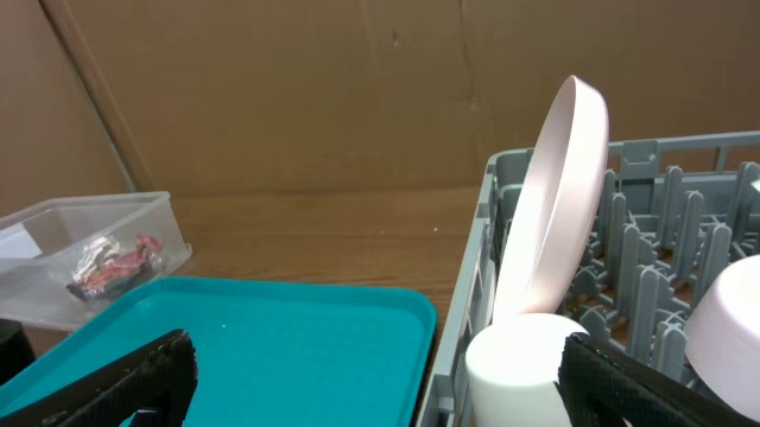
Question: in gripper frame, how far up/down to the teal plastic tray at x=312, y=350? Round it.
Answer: 8 in down

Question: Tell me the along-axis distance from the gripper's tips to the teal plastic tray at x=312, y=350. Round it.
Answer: 8 in

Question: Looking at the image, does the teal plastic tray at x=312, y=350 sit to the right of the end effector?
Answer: no

